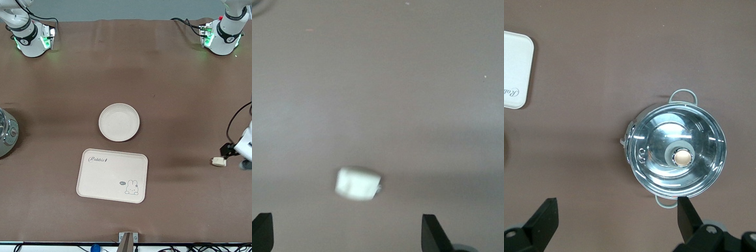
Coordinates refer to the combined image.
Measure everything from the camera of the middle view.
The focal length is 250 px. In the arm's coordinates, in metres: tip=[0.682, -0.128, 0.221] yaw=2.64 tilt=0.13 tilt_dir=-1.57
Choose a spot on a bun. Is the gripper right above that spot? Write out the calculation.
Bun: pixel (358, 183)
Spot straight below the gripper: (365, 178)
Gap right in the picture ≈ -0.012 m
Gap up in the picture ≈ -0.008 m
Picture right, in the arm's axes = (cos(yaw), sin(yaw)) = (cos(2.64), sin(2.64)) = (-0.877, 0.481)
Picture up, in the arm's axes = (-sin(yaw), cos(yaw)) = (-0.481, -0.877)
Move = gap right × picture right + gap up × picture up = -0.012 × (-0.877, 0.481) + (-0.008) × (-0.481, -0.877) = (0.014, 0.001) m
New position = tip + move = (0.682, -0.128) + (0.014, 0.001) = (0.696, -0.127) m
Distance to move = √(0.014² + 0.001²) = 0.014 m
Lined up (within 0.02 m)? 0.014 < 0.02, so yes
